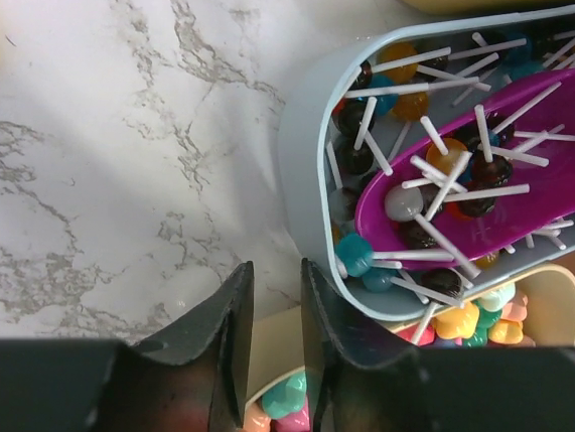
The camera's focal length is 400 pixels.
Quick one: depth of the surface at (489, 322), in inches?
About 8 in from the camera.

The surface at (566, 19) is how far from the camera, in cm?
Roughly 17 cm from the viewpoint.

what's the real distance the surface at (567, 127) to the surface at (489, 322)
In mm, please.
About 98 mm.

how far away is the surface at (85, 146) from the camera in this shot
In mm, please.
The depth is 131 mm.

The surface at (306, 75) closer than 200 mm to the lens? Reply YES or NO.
YES

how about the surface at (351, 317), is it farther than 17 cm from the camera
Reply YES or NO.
NO

